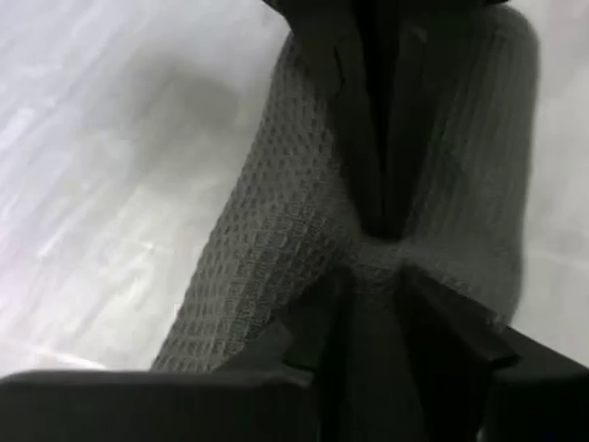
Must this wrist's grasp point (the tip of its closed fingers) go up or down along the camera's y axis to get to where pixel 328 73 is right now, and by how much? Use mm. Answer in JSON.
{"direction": "up", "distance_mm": 55}

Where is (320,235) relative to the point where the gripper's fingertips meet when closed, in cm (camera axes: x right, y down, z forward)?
(-1.4, -1.6, 0.0)

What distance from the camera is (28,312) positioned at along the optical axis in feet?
0.406

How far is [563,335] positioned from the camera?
4.76 inches

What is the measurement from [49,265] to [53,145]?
4.6 centimetres

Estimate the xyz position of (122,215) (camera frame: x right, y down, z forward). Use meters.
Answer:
(-0.057, -0.002, 0.138)

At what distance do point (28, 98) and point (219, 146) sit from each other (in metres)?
0.072

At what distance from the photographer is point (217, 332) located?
105mm

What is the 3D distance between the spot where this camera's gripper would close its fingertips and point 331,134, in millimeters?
46

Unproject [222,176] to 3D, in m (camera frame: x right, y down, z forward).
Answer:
(-0.025, -0.016, 0.147)

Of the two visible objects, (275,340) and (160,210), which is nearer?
(275,340)

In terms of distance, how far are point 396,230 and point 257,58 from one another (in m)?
0.105

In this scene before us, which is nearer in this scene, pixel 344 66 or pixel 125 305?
pixel 344 66

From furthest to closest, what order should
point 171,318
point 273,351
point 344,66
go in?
point 171,318, point 344,66, point 273,351

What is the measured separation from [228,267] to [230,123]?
6.9cm

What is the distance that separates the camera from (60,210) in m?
0.138

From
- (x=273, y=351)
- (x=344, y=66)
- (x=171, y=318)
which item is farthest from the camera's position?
(x=171, y=318)

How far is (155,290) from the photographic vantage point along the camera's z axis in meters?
0.129

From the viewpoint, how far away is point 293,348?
0.064 m

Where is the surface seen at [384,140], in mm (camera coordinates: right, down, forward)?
(23, -20, 100)

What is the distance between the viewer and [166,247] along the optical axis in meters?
0.135

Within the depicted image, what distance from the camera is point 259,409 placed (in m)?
0.036

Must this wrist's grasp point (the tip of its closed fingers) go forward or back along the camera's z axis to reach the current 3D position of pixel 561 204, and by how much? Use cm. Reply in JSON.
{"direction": "forward", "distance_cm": 3.4}

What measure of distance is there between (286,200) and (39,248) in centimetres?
8.2

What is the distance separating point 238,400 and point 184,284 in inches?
3.91

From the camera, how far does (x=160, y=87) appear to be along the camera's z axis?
6.38 inches

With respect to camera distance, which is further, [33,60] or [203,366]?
[33,60]
